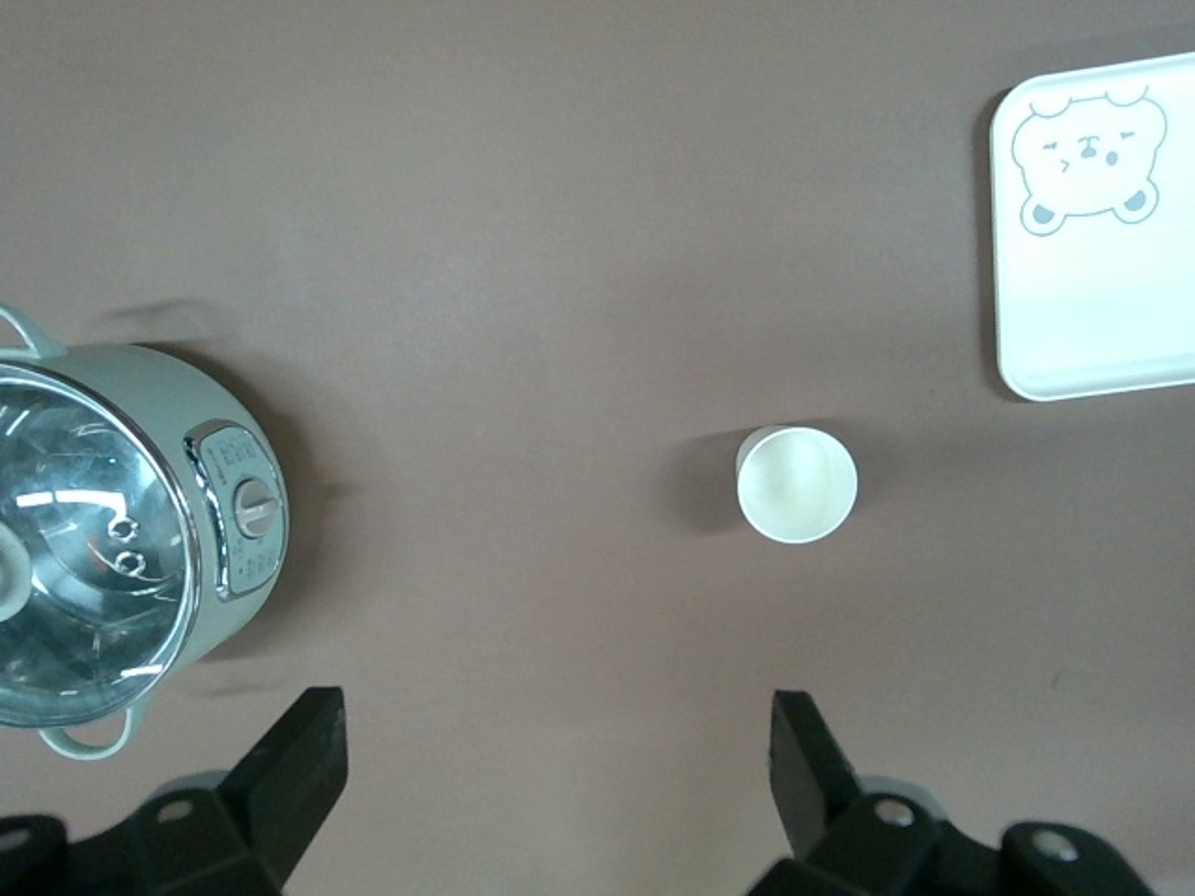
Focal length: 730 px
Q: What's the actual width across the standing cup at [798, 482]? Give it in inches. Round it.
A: 3 inches.
